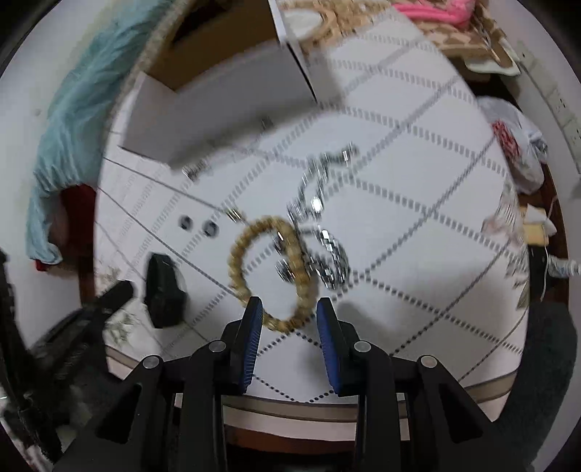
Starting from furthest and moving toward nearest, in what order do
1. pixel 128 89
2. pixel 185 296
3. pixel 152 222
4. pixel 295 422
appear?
pixel 128 89
pixel 152 222
pixel 185 296
pixel 295 422

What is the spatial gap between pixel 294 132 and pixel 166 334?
0.237 m

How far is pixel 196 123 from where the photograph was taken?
167mm

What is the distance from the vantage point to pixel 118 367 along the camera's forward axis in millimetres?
250

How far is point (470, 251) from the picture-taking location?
112mm

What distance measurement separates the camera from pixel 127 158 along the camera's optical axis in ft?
0.893

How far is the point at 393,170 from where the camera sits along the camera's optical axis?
134 millimetres

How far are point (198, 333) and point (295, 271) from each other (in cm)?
11.7

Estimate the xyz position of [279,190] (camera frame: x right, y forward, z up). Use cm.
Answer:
(-0.7, 16.5, 4.2)

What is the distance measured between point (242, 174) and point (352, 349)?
6.14 inches

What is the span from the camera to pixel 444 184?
12.0 cm

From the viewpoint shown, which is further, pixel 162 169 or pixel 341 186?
pixel 162 169

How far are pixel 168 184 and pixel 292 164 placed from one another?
14.6 cm

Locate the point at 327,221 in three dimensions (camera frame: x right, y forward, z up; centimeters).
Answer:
(2.7, 15.0, 1.7)

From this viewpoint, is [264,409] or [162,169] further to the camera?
[162,169]

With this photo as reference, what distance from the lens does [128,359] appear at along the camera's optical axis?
0.242 metres

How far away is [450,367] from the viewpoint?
109 millimetres

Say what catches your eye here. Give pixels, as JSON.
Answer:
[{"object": "band", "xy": [163, 291]}, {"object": "wooden bead bracelet", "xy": [273, 268]}]
